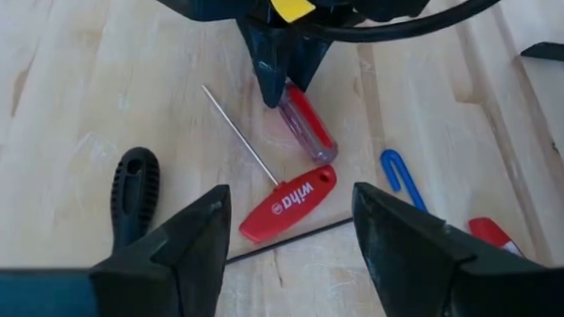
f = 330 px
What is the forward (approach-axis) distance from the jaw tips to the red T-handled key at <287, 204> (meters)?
Roughly 0.090 m
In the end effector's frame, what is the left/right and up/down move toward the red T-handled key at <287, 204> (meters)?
Right: 0.007 m; down: 0.056 m
